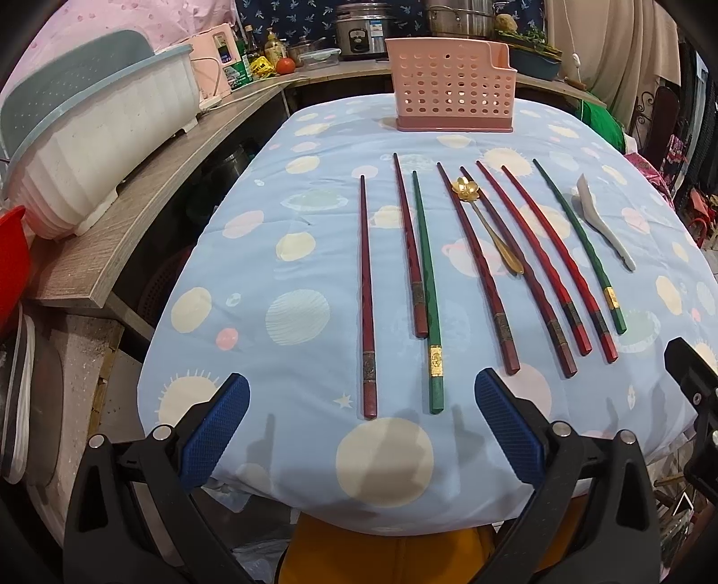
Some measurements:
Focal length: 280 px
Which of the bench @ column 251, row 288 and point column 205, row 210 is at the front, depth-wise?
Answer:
bench @ column 251, row 288
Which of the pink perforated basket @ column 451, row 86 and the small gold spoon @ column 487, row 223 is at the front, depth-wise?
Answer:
small gold spoon
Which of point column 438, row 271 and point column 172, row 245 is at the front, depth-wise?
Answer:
point column 438, row 271
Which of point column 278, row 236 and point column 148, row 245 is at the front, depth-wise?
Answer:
point column 278, row 236
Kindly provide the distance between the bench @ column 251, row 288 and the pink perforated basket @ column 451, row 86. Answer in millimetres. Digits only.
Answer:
359
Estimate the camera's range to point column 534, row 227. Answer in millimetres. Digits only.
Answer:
208
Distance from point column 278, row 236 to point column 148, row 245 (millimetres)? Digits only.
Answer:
548
